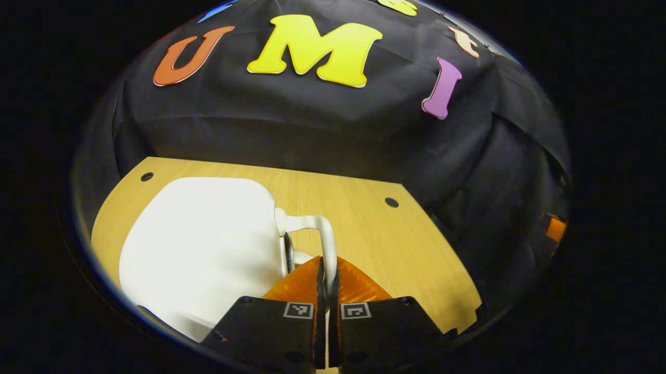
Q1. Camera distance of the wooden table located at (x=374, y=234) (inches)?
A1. 14.8 inches

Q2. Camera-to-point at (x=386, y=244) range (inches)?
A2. 13.9 inches

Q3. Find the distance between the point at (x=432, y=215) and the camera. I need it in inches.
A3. 30.9 inches

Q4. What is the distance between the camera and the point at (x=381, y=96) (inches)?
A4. 15.9 inches

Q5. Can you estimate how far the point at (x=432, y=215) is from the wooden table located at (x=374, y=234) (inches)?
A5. 24.0 inches

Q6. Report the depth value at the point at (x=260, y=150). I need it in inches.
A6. 17.5 inches

